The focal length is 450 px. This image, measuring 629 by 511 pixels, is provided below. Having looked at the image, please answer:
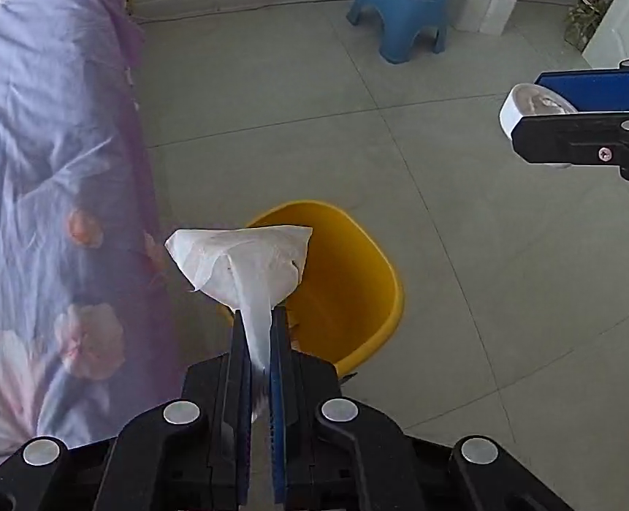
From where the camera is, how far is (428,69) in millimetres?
1286

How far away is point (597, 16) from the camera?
4.665 feet

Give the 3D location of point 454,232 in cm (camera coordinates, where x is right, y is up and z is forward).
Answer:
(34.2, 5.2, 105.5)

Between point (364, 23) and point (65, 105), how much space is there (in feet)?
3.786

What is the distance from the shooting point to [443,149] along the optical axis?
3.794 feet

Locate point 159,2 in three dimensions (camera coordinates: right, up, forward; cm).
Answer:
(-47.2, 79.0, 118.4)

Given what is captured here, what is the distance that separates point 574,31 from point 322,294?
1.710 metres

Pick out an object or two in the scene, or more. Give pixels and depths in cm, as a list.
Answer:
- tissue (242, 269): 12.3 cm

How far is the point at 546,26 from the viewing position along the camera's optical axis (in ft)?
5.068

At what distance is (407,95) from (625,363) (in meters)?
0.983

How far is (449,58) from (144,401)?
136.5cm

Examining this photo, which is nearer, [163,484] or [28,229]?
[163,484]

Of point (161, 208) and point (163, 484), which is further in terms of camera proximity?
point (161, 208)

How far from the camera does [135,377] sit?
0.396 meters

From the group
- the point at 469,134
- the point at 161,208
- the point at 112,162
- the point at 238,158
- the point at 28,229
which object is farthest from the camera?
the point at 469,134

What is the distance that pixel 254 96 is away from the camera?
1.151m

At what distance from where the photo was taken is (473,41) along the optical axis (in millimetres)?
1392

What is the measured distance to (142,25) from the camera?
123.0cm
